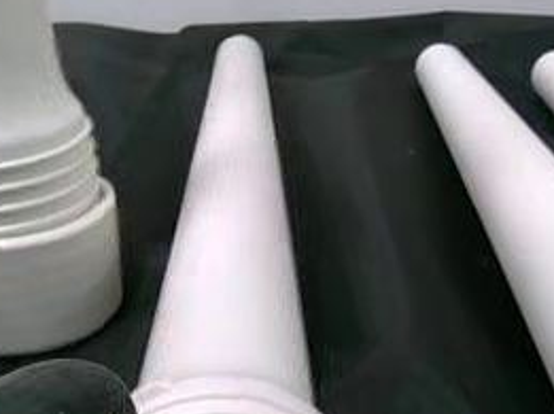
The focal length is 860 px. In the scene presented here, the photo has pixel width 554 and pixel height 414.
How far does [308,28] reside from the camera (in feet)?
1.738

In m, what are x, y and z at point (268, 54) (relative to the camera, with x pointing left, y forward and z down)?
(0.004, 0.500, -0.086)

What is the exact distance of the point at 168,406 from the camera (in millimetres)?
137

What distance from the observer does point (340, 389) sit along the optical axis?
209 mm

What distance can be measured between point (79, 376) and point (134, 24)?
1.649 feet

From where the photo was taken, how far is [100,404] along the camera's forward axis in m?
0.089

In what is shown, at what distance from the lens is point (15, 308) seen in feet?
0.712

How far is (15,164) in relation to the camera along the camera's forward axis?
0.214 meters

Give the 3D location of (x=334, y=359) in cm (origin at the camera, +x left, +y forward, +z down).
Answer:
(-1.5, 22.2, 4.0)

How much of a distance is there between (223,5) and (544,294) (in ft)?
1.302

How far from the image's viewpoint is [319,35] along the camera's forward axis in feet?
1.708

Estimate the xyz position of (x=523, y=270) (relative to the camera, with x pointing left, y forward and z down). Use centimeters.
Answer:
(-6.5, 22.2, 1.7)

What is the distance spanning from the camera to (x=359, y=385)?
0.687ft

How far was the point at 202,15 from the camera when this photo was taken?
56.3 cm

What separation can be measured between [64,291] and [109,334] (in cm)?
2.1

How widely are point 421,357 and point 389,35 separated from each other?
330 mm
